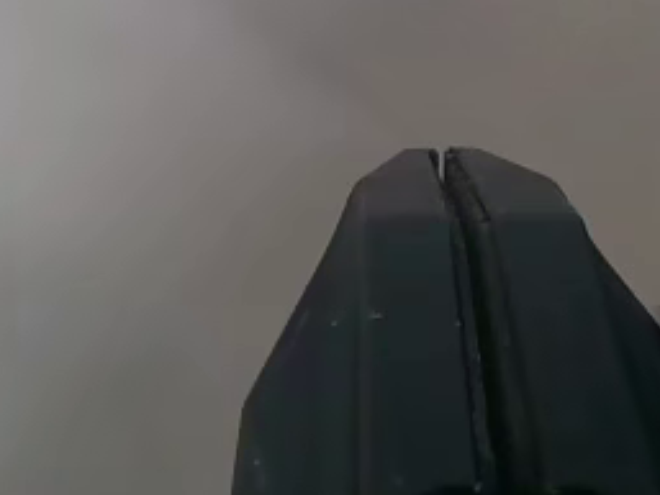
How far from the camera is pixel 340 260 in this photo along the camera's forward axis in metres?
0.075

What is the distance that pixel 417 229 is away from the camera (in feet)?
0.246

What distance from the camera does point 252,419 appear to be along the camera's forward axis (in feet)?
0.222

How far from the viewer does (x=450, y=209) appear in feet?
0.256

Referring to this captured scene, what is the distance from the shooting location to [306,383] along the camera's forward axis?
6.7 centimetres

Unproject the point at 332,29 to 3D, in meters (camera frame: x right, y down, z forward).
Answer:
(0.000, -0.035, 0.159)

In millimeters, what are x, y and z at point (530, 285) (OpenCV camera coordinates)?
(14, 2, 70)

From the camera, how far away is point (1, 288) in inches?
5.04

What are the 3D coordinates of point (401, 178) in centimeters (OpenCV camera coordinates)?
(0.6, -0.6, 8.3)

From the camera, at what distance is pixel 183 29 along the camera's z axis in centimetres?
15.3

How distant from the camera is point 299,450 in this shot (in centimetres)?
6.4

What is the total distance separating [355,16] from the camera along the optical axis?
6.36 inches
